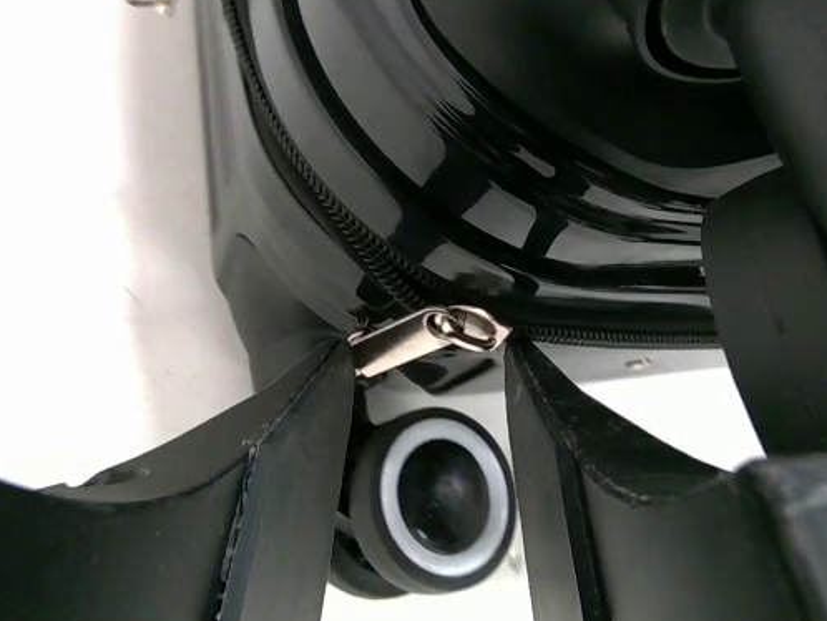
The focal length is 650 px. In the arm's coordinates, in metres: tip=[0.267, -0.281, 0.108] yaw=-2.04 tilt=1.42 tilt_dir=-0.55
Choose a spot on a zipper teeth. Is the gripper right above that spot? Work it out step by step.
Zipper teeth: pixel (391, 271)
Where the gripper would land: (425, 344)
Gap right in the image ≈ -0.008 m
Gap up in the image ≈ 0.018 m
Image right, in the arm's axes = (cos(yaw), sin(yaw)) = (cos(-2.04), sin(-2.04)) = (-0.452, -0.892)
Image up, in the arm's axes = (-sin(yaw), cos(yaw)) = (0.892, -0.452)
Move = gap right × image right + gap up × image up = -0.008 × (-0.452, -0.892) + 0.018 × (0.892, -0.452) = (0.020, -0.001) m
Target = tip + move = (0.267, -0.281) + (0.020, -0.001) = (0.287, -0.282) m
Distance to move = √(0.020² + (-0.001)²) = 0.02002 m
Lined up (within 0.02 m)? 0.02002 ≥ 0.02, so no
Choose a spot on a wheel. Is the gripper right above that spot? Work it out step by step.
Wheel: pixel (432, 492)
Where the gripper would land: (425, 344)
Gap right in the image ≈ 0.035 m
Gap up in the image ≈ -0.019 m
Image right, in the arm's axes = (cos(yaw), sin(yaw)) = (cos(-2.04), sin(-2.04)) = (-0.452, -0.892)
Image up, in the arm's axes = (-sin(yaw), cos(yaw)) = (0.892, -0.452)
Move = gap right × image right + gap up × image up = 0.035 × (-0.452, -0.892) + (-0.019) × (0.892, -0.452) = (-0.033, -0.023) m
Target = tip + move = (0.267, -0.281) + (-0.033, -0.023) = (0.234, -0.304) m
Distance to move = √((-0.033)² + (-0.023)²) = 0.040 m
Lined up (within 0.02 m)? 0.040 ≥ 0.02, so no
